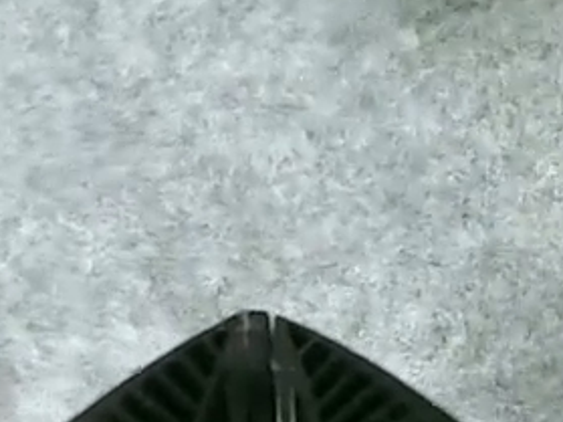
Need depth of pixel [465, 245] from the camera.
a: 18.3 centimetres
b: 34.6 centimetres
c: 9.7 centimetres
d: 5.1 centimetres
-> a
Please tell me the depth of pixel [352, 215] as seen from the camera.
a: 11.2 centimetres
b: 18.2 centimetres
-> b
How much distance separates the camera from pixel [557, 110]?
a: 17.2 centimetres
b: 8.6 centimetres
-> a
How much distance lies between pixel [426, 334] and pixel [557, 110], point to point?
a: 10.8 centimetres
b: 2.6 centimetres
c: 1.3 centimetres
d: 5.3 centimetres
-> d
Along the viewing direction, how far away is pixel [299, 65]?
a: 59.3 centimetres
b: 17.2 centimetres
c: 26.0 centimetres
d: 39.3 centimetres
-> b
